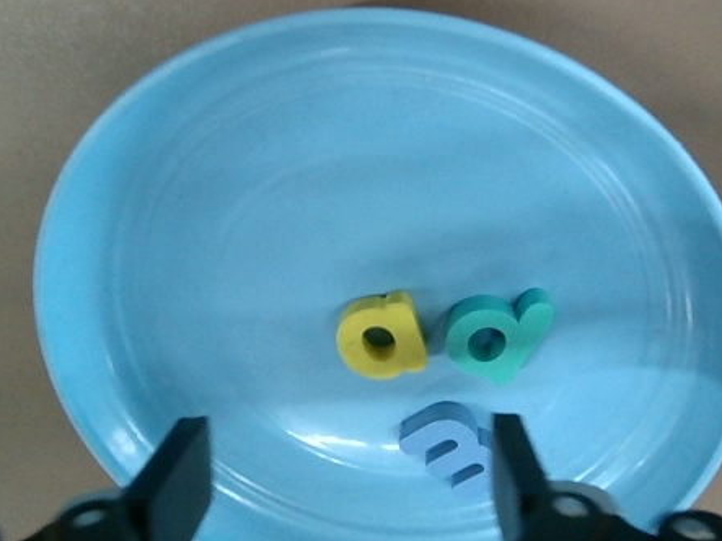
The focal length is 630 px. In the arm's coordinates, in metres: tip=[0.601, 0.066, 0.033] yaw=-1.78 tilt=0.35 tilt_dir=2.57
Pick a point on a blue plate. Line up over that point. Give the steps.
Blue plate: at (312, 162)
Where the gripper would land: (368, 371)
Gap right in the picture ≈ -0.013 m
Gap up in the picture ≈ 0.064 m
Picture right, in the arm's axes = (cos(yaw), sin(yaw)) = (cos(-1.78), sin(-1.78)) = (-0.208, -0.978)
Picture up, in the arm's axes = (-sin(yaw), cos(yaw)) = (0.978, -0.208)
Move = gap right × picture right + gap up × picture up = -0.013 × (-0.208, -0.978) + 0.064 × (0.978, -0.208) = (0.065, -0.001) m
New position = tip + move = (0.601, 0.066) + (0.065, -0.001) = (0.666, 0.065) m
Length of the move = √(0.065² + (-0.001)²) = 0.065 m
Lined up already (within 0.02 m)? 0.065 ≥ 0.02, so no
